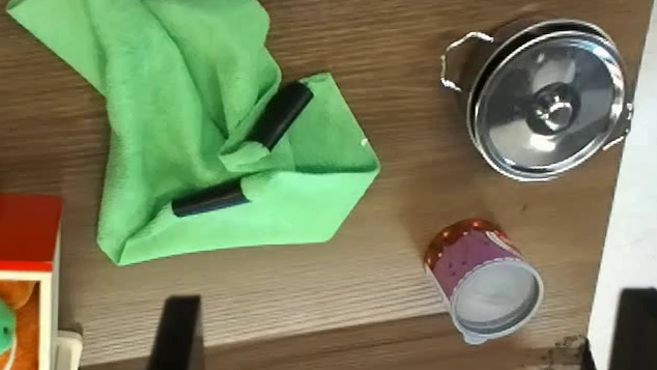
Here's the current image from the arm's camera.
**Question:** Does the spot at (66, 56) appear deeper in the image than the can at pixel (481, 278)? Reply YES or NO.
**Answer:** NO.

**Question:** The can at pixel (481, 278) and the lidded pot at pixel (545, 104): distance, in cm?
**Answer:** 12.8

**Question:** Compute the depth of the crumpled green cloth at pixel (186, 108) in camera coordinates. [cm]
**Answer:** 46.3

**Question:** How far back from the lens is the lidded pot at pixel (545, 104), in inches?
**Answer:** 19.0

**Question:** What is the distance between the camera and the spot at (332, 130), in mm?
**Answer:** 493

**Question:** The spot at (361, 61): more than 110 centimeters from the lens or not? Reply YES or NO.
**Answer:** NO.

